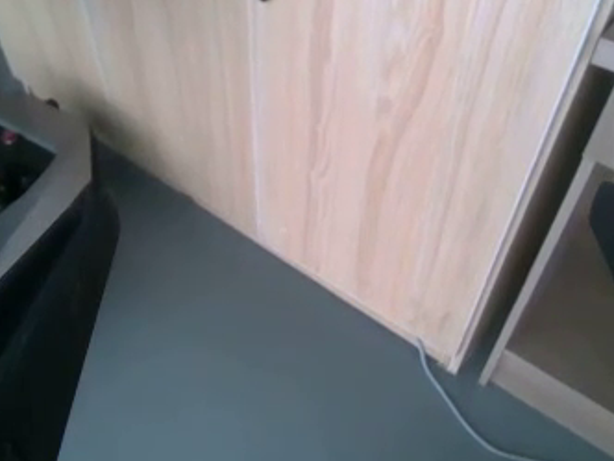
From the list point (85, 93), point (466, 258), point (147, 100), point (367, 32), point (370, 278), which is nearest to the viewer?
point (367, 32)

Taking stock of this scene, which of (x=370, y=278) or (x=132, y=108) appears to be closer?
(x=370, y=278)

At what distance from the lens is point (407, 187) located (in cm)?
86.1

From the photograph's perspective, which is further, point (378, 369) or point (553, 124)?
point (378, 369)

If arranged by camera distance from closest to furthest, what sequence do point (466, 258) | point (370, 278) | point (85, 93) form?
point (466, 258) < point (370, 278) < point (85, 93)

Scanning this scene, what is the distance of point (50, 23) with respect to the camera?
1.169 metres

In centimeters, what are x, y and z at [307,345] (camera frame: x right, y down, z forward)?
(0.5, 21.5, 113.4)

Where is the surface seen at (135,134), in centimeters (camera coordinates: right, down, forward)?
(-34.0, -19.1, 122.1)

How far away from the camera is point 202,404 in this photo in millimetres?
1061

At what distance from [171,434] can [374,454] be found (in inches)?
13.54

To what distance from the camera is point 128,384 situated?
1081 mm

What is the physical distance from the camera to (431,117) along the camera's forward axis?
768 mm

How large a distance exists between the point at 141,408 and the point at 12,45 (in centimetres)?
83.2

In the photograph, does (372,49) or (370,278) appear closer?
(372,49)

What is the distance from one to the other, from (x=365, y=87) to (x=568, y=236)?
1.091 ft

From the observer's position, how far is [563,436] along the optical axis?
104.1cm

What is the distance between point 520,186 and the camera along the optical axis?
0.750m

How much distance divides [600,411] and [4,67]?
4.968 feet

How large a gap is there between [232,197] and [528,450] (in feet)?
2.223

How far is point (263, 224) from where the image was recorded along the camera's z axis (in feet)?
3.716

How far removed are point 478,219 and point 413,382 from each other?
396 mm

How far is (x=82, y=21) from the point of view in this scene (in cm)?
109.8

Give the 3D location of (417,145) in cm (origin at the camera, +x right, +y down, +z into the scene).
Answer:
(14.7, -11.1, 80.6)
